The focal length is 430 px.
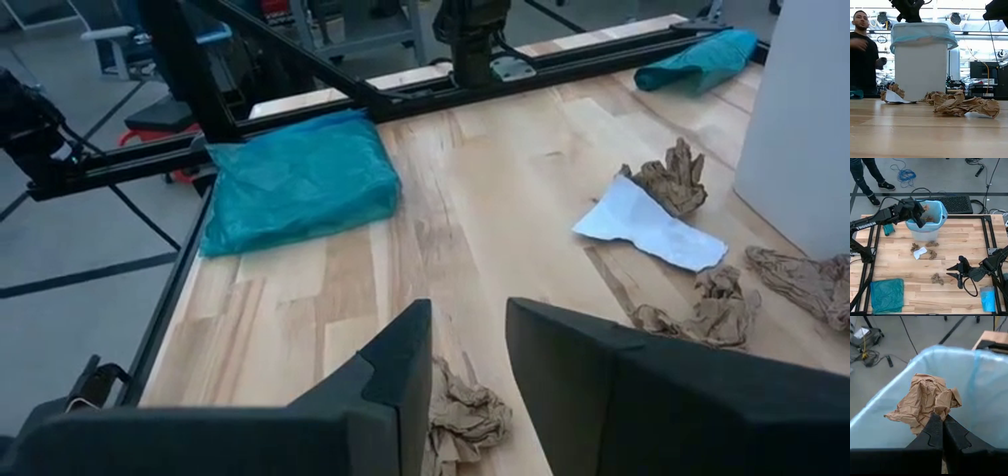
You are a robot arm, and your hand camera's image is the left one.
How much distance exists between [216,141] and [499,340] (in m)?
0.486

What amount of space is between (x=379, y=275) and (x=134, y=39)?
272.3 cm

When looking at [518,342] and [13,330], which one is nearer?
[518,342]

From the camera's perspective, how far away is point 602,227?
0.365 m

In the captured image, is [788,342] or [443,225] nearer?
[788,342]

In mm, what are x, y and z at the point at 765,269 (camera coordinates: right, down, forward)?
(243, 20, 307)

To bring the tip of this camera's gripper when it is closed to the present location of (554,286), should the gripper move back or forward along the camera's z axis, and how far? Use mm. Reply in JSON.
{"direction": "forward", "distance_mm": 228}

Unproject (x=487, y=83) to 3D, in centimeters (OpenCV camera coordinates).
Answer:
(8.6, -22.3, 60.7)

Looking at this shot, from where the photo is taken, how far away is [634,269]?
337mm

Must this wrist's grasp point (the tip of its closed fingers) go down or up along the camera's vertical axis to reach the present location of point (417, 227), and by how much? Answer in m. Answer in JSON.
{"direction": "up", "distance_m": 0.031}

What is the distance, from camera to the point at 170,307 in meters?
0.388

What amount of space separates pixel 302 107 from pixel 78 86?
4.253 metres

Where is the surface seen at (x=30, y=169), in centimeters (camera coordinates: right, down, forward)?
(-53.0, -9.6, 57.0)

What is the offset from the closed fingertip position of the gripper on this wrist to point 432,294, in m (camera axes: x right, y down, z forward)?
(-0.006, 0.025, 0.242)

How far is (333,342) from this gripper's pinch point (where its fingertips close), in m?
0.243

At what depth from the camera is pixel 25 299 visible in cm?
171.9

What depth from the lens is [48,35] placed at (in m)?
4.461

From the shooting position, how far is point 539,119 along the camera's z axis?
0.544 meters

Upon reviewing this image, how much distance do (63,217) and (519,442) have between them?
2735 mm

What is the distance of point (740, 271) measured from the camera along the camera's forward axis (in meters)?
0.318

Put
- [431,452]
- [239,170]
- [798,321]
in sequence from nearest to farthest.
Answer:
[431,452], [798,321], [239,170]

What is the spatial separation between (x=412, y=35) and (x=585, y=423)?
8.191 feet

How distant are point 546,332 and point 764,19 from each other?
3.624 metres

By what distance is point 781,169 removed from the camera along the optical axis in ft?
1.073

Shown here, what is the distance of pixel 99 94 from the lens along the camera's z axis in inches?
135.60

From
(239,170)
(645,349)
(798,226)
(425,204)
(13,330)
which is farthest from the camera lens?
(13,330)

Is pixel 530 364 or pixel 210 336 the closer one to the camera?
pixel 530 364
